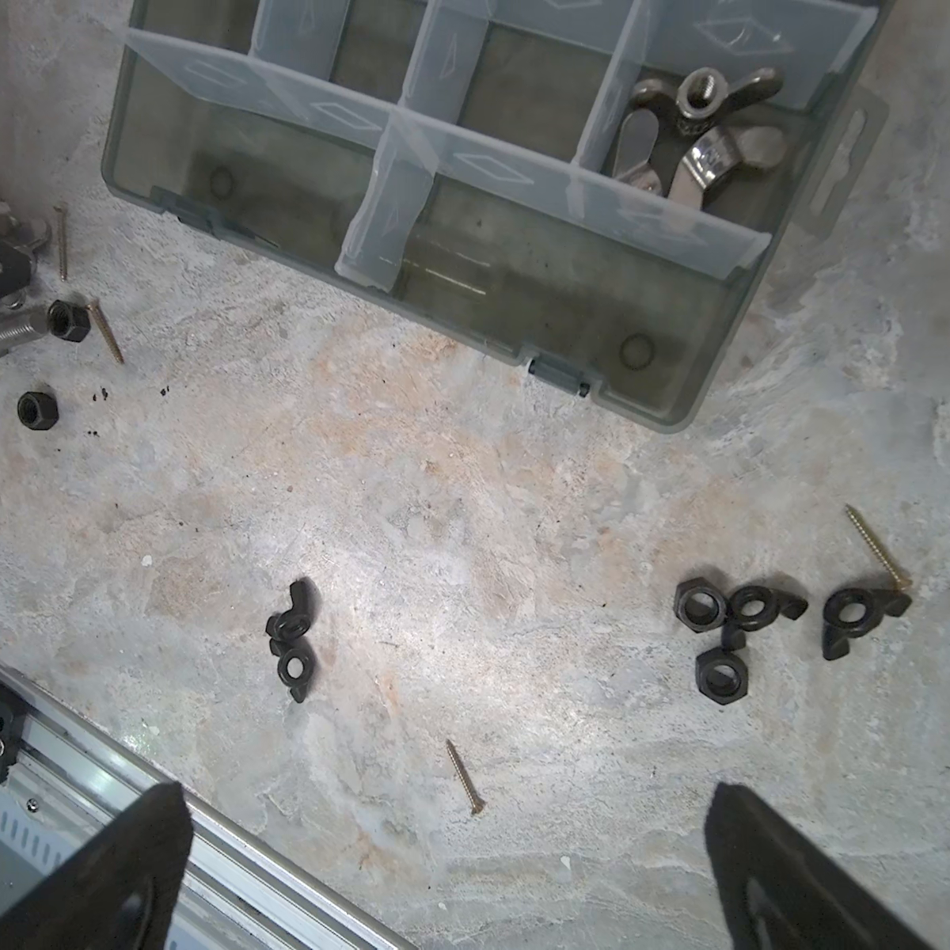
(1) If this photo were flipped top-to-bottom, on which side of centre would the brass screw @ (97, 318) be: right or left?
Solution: Left.
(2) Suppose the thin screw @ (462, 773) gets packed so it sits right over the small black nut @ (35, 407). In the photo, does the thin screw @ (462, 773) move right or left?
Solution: Left.
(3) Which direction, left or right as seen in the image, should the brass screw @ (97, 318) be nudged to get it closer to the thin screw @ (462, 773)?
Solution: Right.
